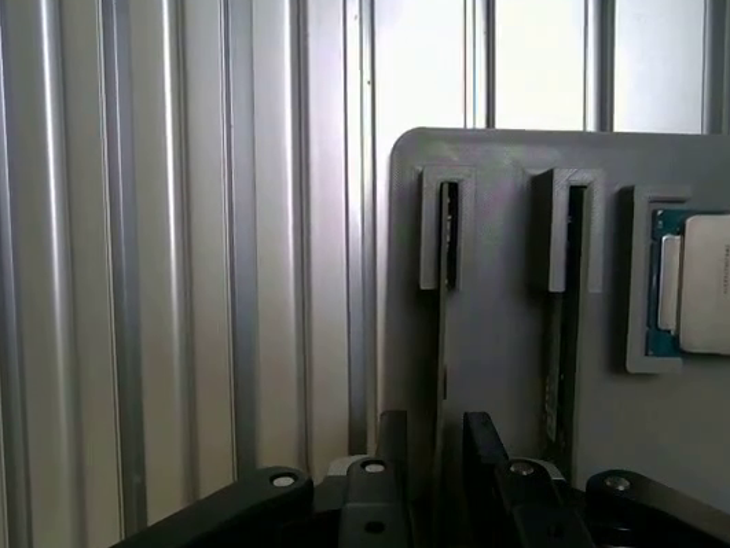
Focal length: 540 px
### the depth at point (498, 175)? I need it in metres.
Close to 0.17 m.

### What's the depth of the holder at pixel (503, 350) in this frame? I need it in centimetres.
The camera is 17 cm from the holder at pixel (503, 350).

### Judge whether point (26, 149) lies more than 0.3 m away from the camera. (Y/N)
N

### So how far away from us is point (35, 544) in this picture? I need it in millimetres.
The camera is 190 mm from point (35, 544).

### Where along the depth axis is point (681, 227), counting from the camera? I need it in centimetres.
The camera is 16 cm from point (681, 227).

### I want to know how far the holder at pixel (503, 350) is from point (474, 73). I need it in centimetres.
Roughly 9 cm in a straight line.

